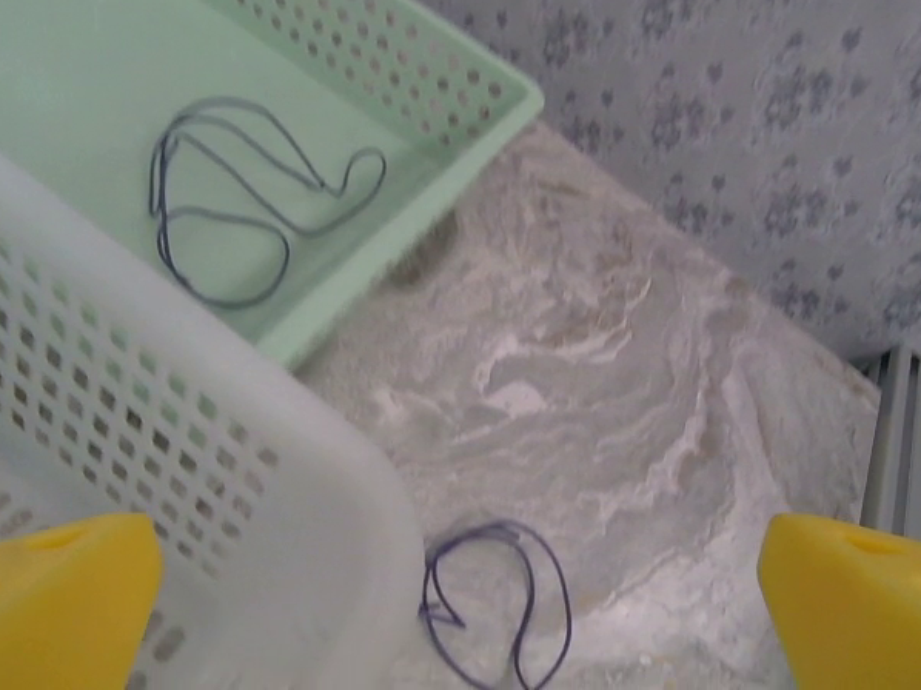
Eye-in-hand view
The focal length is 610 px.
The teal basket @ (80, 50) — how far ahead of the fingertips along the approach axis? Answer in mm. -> Approximately 297 millimetres.
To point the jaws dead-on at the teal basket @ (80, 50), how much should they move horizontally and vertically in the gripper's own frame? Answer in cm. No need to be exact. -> In gripper coordinates, pointing the fingers straight at the teal basket @ (80, 50) calls for a shift of 21 centimetres to the left and 6 centimetres up.
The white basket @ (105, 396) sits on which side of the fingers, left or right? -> The answer is left.
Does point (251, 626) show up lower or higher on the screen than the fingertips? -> In the picture, point (251, 626) appears lower than the fingertips.
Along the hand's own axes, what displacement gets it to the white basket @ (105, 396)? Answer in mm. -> The gripper should go 107 millimetres to the left, 27 millimetres down and 84 millimetres forward.
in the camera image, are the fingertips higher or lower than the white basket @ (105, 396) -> In the camera image, the fingertips appear lower than the white basket @ (105, 396).
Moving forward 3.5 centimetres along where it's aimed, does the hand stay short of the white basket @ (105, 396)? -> yep
